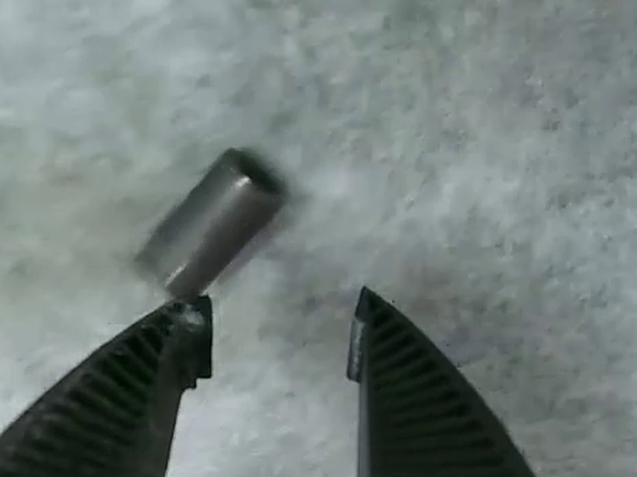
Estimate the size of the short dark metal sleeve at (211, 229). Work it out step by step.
Real size ≈ 4.1 cm
Endpoints: (163, 284), (269, 166)
Apparent size = √((269 - 163)² + (284 - 166)²) = 159 px
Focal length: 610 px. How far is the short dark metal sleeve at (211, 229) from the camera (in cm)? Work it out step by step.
Depth = focal length · real size / apparent size = 610 · 4.1 / 159 = 15.7 cm
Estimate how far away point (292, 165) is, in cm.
14.6
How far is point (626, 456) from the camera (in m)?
0.20
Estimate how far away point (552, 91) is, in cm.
13.9
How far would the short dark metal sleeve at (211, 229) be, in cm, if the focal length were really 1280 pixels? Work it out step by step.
Depth = focal length · real size / apparent size = 1280 · 4.1 / 159 = 33.0 cm
